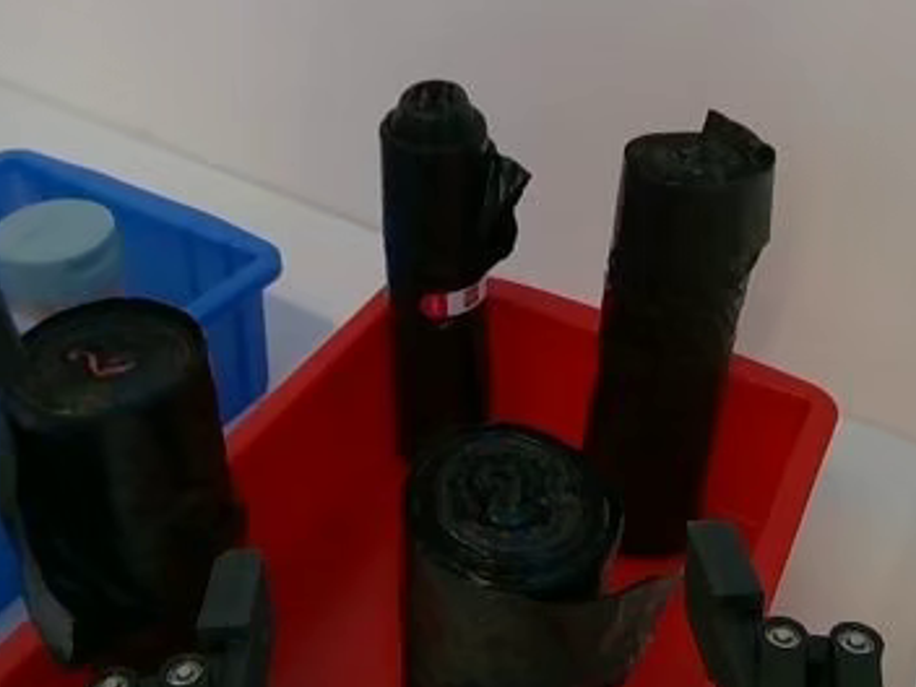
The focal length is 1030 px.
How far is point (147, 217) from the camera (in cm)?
46.1
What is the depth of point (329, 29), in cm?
52.9
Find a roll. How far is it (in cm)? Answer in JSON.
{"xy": [693, 219], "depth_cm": 30.8}
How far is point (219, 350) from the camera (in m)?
0.424
